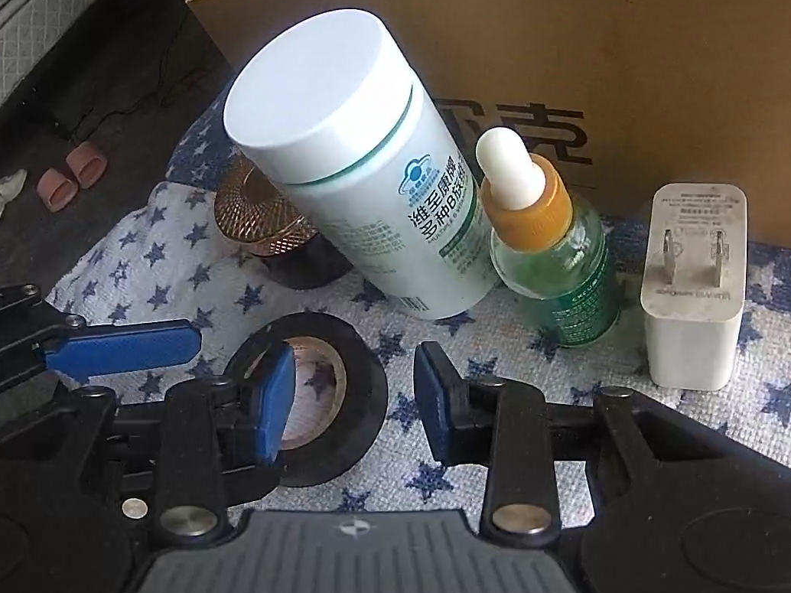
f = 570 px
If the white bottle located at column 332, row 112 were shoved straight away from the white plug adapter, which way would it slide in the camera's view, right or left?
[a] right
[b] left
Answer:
b
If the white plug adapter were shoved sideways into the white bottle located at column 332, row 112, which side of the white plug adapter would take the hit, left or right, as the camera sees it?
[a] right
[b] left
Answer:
b
